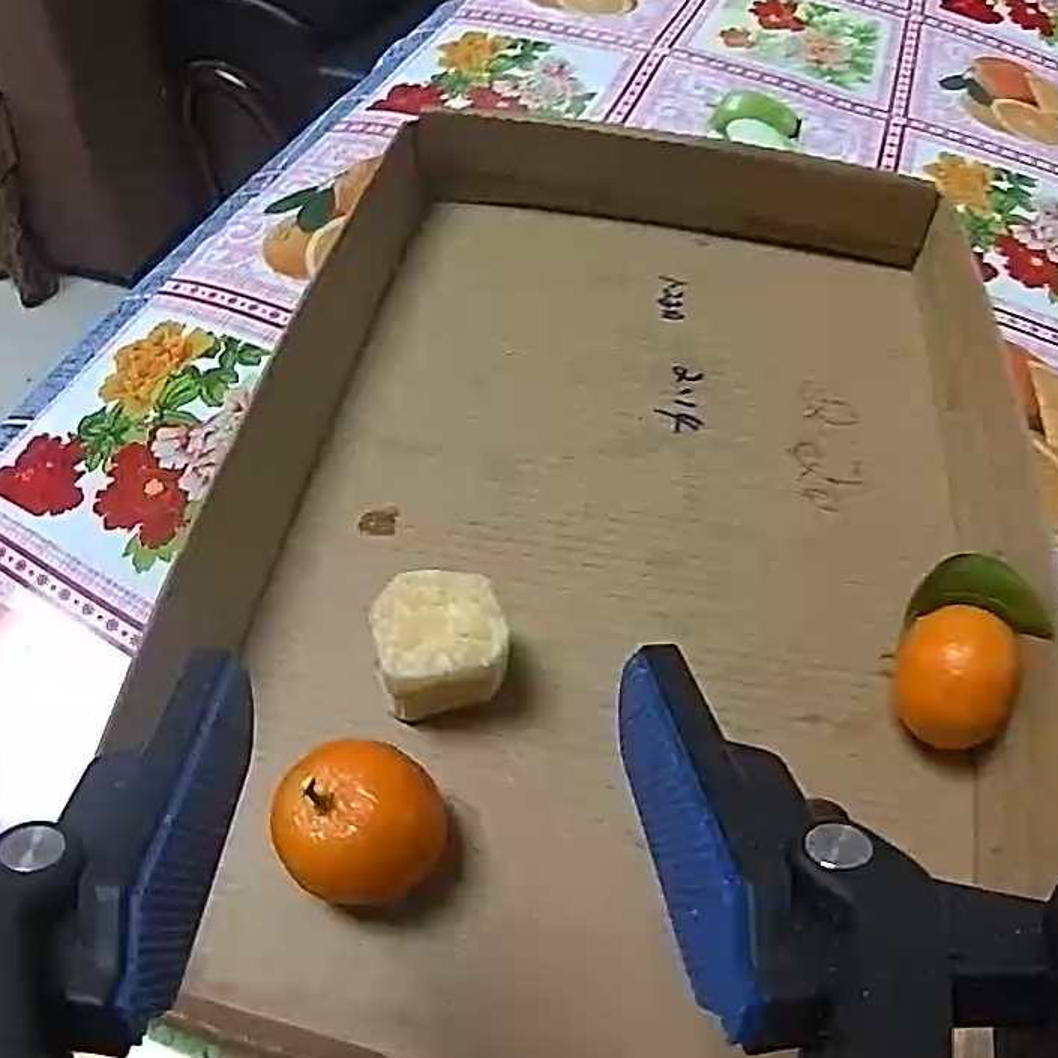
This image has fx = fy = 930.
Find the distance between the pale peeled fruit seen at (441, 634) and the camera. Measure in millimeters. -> Looks like 202 mm.
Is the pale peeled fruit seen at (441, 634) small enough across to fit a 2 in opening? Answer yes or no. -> yes
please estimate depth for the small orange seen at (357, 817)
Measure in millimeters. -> 170 mm from the camera.
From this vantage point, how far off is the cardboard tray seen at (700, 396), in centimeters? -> Depth: 27.8 cm.
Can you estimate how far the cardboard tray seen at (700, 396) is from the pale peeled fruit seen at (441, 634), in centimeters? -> Straight line: 12.4 cm.
